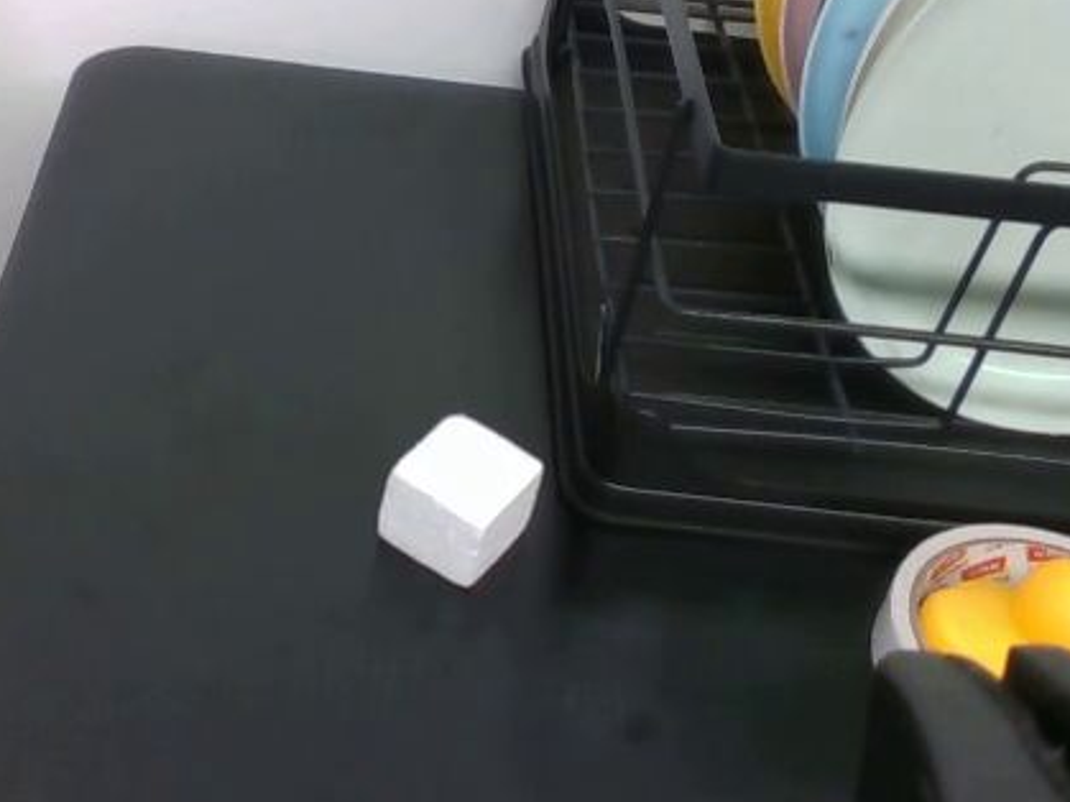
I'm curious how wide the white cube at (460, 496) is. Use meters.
0.04 meters
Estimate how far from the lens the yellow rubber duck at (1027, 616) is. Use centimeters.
44 centimeters
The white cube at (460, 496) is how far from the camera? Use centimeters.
45 centimeters
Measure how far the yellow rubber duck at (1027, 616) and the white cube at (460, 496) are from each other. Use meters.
0.16 meters
